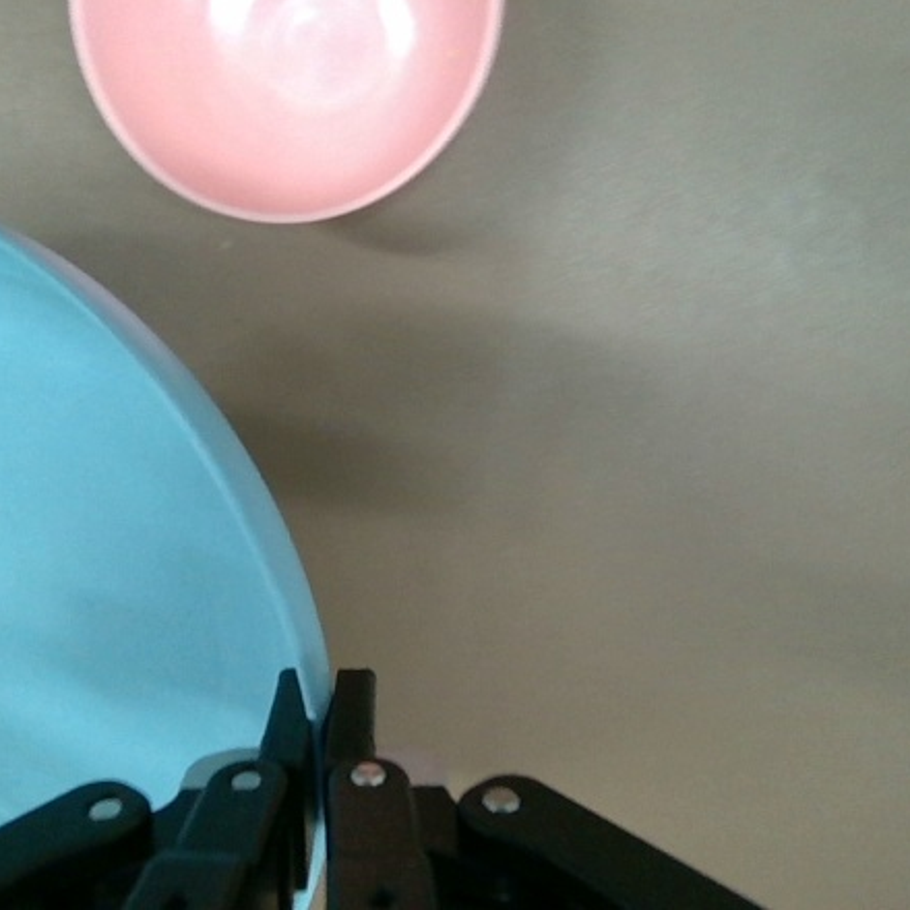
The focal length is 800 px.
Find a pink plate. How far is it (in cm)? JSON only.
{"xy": [282, 67], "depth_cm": 28.8}
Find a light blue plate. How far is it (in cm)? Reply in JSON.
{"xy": [11, 580], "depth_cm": 17.7}
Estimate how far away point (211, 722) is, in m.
0.171
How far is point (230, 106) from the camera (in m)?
0.286
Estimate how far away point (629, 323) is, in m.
0.301
